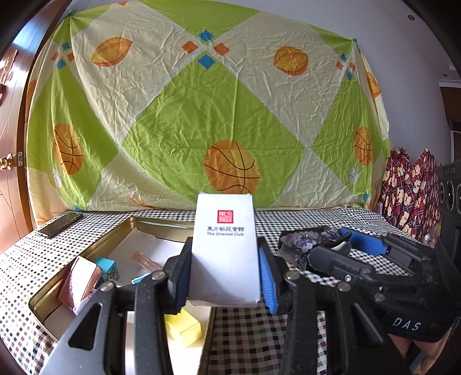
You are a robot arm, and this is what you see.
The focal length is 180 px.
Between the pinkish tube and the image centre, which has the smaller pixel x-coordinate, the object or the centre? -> the object
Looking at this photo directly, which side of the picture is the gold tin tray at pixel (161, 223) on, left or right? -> left
